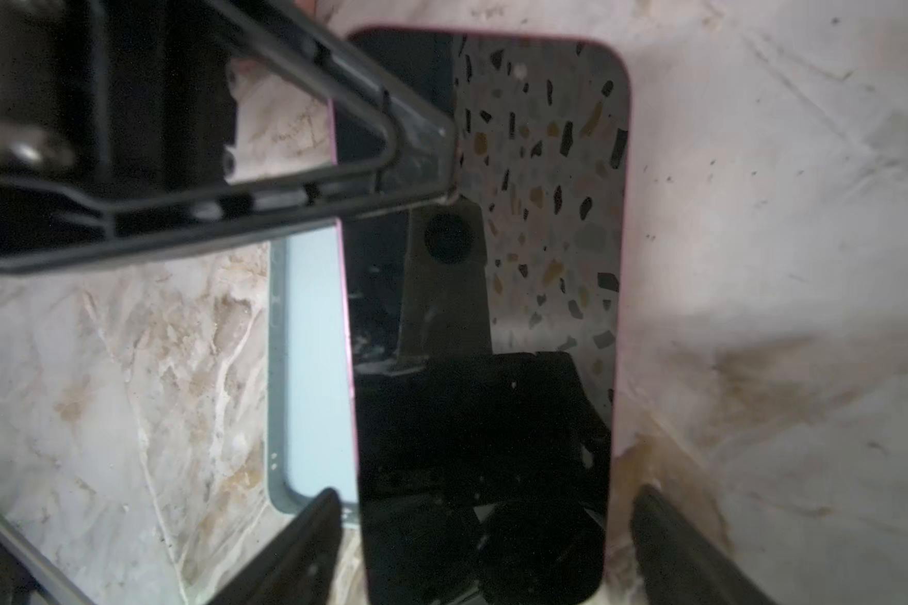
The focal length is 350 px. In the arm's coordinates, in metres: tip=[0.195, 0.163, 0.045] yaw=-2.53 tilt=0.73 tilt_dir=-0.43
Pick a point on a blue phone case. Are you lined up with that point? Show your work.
Blue phone case: at (316, 348)
Going straight down, the gripper lands at: (502, 489)
Gap right in the picture ≈ -0.102 m
Gap up in the picture ≈ 0.042 m
Picture right, in the arm's axes = (cos(yaw), sin(yaw)) = (cos(-2.53), sin(-2.53)) = (-0.819, -0.574)
Picture up, in the arm's axes = (-sin(yaw), cos(yaw)) = (0.574, -0.819)
Move = gap right · picture right + gap up · picture up = -0.102 · (-0.819, -0.574) + 0.042 · (0.574, -0.819) = (0.108, 0.024) m
Goal = tip + move = (0.195, 0.163) + (0.108, 0.024) = (0.303, 0.187) m
Length of the move = √(0.108² + 0.024²) = 0.111 m
Lined up (within 0.02 m)? 0.111 ≥ 0.02, so no
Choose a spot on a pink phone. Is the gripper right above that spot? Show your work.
Pink phone: at (483, 321)
Going straight down, the gripper lands at: (502, 489)
Gap right in the picture ≈ -0.002 m
Gap up in the picture ≈ 0.048 m
Picture right, in the arm's axes = (cos(yaw), sin(yaw)) = (cos(-2.53), sin(-2.53)) = (-0.819, -0.574)
Picture up, in the arm's axes = (-sin(yaw), cos(yaw)) = (0.574, -0.819)
Move = gap right · picture right + gap up · picture up = -0.002 · (-0.819, -0.574) + 0.048 · (0.574, -0.819) = (0.029, -0.038) m
Goal = tip + move = (0.195, 0.163) + (0.029, -0.038) = (0.224, 0.125) m
Length of the move = √(0.029² + (-0.038)²) = 0.048 m
Lined up (within 0.02 m)? 0.048 ≥ 0.02, so no
